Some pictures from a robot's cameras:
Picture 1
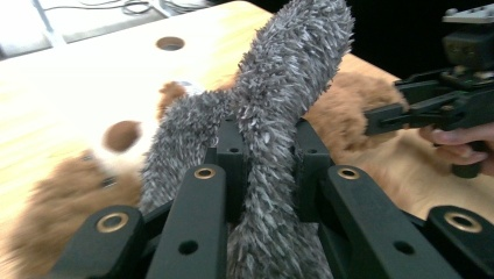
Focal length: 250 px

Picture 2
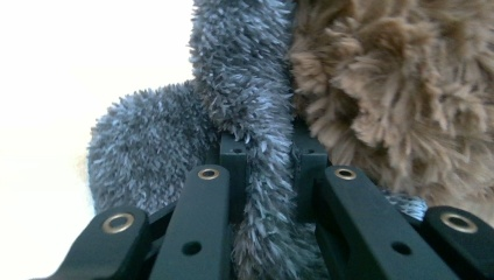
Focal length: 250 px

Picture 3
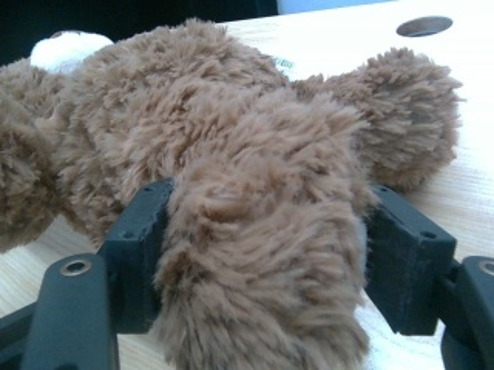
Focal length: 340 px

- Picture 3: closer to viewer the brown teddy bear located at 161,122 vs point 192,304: Point 192,304
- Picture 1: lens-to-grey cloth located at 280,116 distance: 9.7 cm
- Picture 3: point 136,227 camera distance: 7.1 cm
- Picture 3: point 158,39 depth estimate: 16.4 cm
